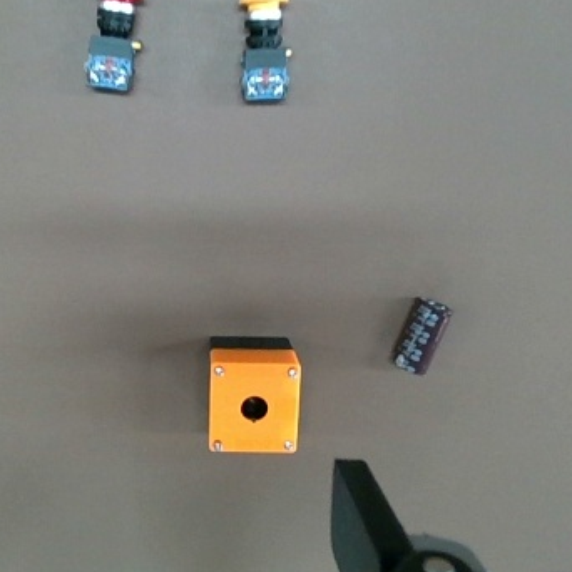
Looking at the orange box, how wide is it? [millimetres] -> 71
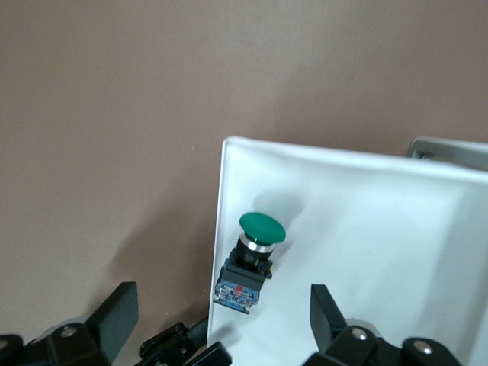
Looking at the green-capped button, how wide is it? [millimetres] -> 26
